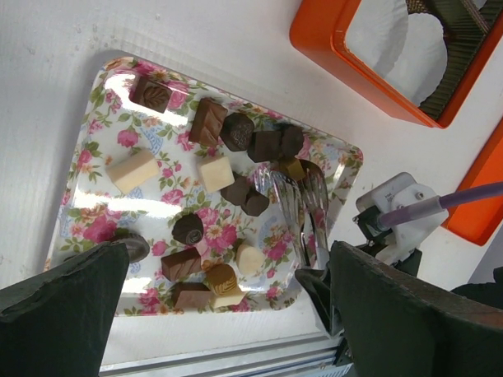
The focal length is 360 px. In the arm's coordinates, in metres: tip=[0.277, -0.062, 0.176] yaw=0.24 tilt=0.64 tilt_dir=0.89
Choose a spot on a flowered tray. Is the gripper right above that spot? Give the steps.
Flowered tray: pixel (123, 127)
Going straight down, the gripper lands at: (120, 137)
Gap right in the picture ≈ 0.003 m
Gap up in the picture ≈ 0.007 m
Picture right, in the arm's axes = (cos(yaw), sin(yaw)) = (cos(0.24), sin(0.24)) = (0.971, 0.238)
Picture up, in the arm's axes = (-sin(yaw), cos(yaw)) = (-0.238, 0.971)
Move = gap right × picture right + gap up × picture up = 0.003 × (0.971, 0.238) + 0.007 × (-0.238, 0.971) = (0.001, 0.008) m
New position = tip + move = (0.277, -0.062) + (0.001, 0.008) = (0.278, -0.054) m
Distance to move = √(0.001² + 0.008²) = 0.008 m
Lined up (within 0.02 m)? 0.008 < 0.02, so yes
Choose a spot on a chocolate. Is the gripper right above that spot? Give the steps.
Chocolate: pixel (210, 114)
Going straight down, the gripper lands at: (120, 137)
Gap right in the picture ≈ 0.069 m
Gap up in the picture ≈ 0.011 m
Picture right, in the arm's axes = (cos(yaw), sin(yaw)) = (cos(0.24), sin(0.24)) = (0.971, 0.238)
Picture up, in the arm's axes = (-sin(yaw), cos(yaw)) = (-0.238, 0.971)
Move = gap right × picture right + gap up × picture up = 0.069 × (0.971, 0.238) + 0.011 × (-0.238, 0.971) = (0.064, 0.027) m
New position = tip + move = (0.277, -0.062) + (0.064, 0.027) = (0.341, -0.035) m
Distance to move = √(0.064² + 0.027²) = 0.069 m
Lined up (within 0.02 m)? 0.069 ≥ 0.02, so no
